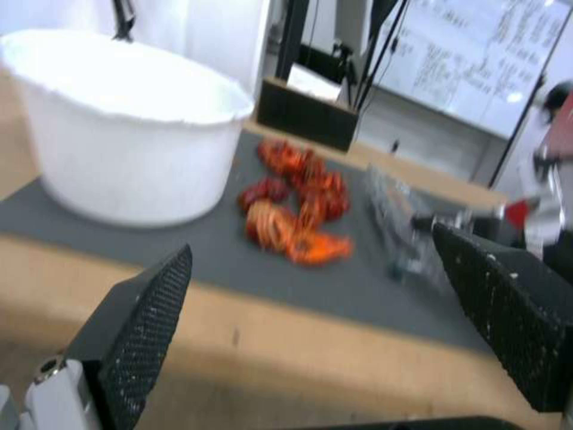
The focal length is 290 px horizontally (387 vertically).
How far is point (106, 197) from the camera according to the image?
0.260 m

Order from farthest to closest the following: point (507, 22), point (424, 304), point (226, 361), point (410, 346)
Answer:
point (507, 22)
point (424, 304)
point (410, 346)
point (226, 361)

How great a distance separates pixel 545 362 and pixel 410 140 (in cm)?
280.4

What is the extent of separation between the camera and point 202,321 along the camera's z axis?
0.234 meters

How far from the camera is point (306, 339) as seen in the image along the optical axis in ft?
0.821

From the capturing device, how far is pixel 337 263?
13.52 inches

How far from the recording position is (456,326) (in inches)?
12.60

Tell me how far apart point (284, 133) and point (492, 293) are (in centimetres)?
59.9

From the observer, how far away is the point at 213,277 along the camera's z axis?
26.9 cm

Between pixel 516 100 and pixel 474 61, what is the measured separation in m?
0.439

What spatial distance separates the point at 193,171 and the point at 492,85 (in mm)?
2766

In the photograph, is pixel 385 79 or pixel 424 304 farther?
pixel 385 79

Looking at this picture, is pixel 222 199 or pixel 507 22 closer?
pixel 222 199

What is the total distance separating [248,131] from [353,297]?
1.226 ft

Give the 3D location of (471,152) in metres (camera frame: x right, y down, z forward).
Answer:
(1.705, -0.426, 2.629)

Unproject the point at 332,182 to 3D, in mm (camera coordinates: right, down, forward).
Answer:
(72, -37, 444)

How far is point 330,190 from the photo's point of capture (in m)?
0.426

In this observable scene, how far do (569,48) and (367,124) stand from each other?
153.6 centimetres

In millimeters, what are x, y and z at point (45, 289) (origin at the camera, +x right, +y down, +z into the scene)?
(-179, 42, 216)

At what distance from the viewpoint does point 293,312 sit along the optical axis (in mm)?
268

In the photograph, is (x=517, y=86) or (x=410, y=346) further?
(x=517, y=86)

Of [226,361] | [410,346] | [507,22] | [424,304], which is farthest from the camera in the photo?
[507,22]

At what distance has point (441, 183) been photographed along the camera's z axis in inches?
30.70
